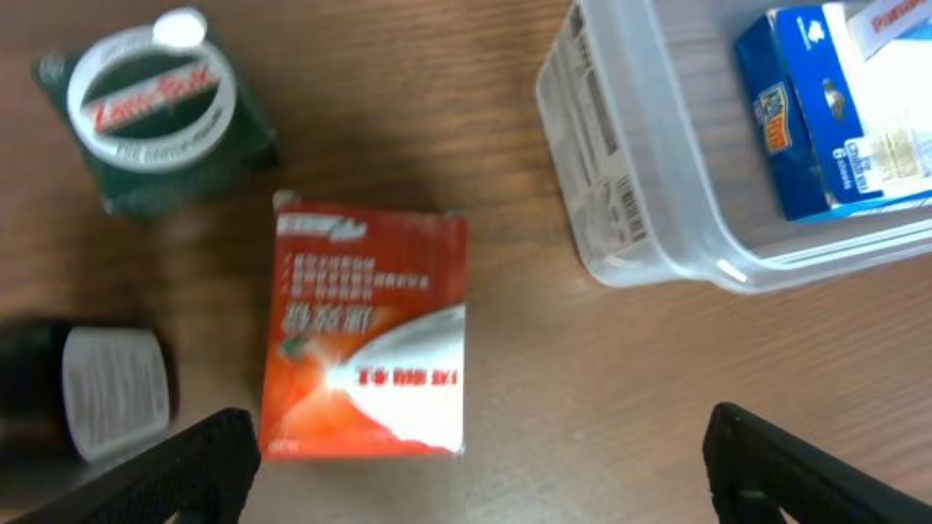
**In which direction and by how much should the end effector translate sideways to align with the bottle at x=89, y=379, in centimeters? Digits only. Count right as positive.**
-10

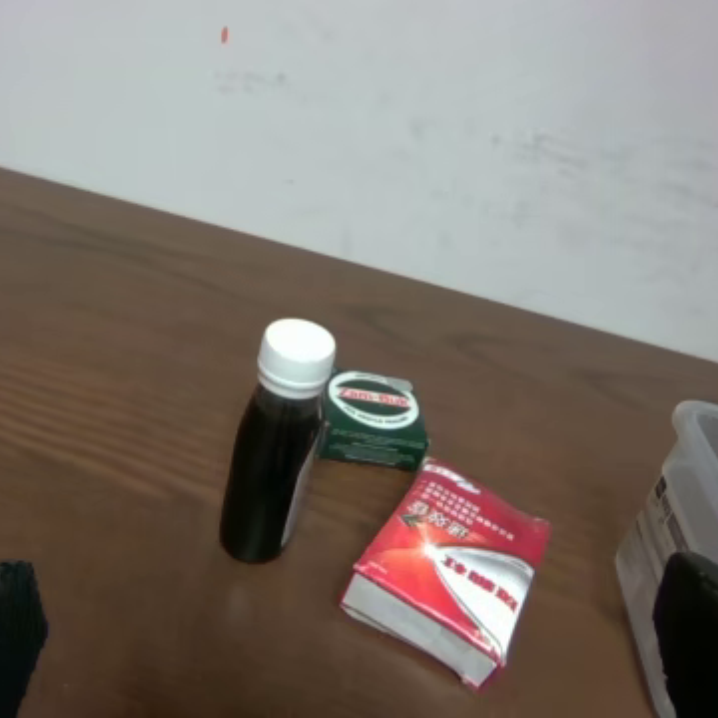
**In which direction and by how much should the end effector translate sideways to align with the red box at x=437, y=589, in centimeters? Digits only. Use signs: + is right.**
4

